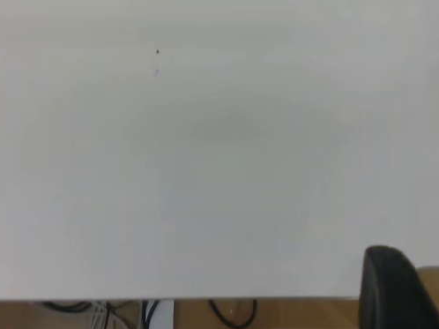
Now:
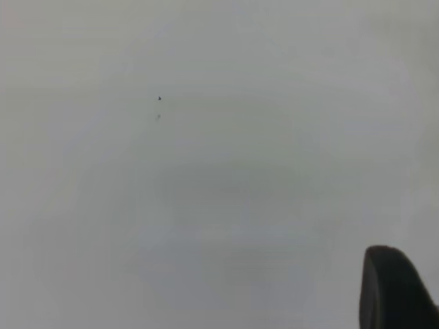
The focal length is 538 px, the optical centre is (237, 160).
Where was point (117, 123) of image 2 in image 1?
[113, 79]
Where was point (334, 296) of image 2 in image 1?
[336, 257]
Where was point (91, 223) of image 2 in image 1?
[89, 184]
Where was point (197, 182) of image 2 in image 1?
[196, 141]
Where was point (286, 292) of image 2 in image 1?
[288, 253]
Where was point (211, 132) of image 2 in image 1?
[210, 89]
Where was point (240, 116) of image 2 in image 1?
[240, 72]
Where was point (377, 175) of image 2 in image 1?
[382, 133]
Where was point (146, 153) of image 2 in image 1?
[144, 111]
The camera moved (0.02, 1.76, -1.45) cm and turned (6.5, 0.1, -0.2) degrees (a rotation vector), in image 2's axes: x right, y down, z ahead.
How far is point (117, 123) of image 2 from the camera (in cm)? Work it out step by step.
In image 1: (113, 79)
Lens distortion: small
With the camera's turn undone = (113, 79) rotated by (-6.5, -0.1, 0.2) degrees = (113, 140)
Parallax in y = 140 - 123 = 17 px
Pixels from centre = 140 - 160 = -20 px
Depth = (focal length * move down - pixels from centre * move ahead) / parallax = (538 * 1.76 - (-20) * (-1.45)) / 17 = (946.88 - 29) / 17 = 917.88 / 17 = 54.0 cm
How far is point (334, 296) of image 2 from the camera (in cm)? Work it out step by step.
In image 1: (336, 257)
Lens distortion: small
With the camera's turn undone = (336, 257) rotated by (-6.5, -0.1, 0.2) degrees = (337, 322)
Parallax in y = 322 - 296 = 26 px
Pixels from centre = 322 - 160 = 162 px
Depth = (focal length * move down - pixels from centre * move ahead) / parallax = (538 * 1.76 - 162 * (-1.45)) / 26 = (946.88 - (-234.9)) / 26 = 1181.78 / 26 = 45.5 cm
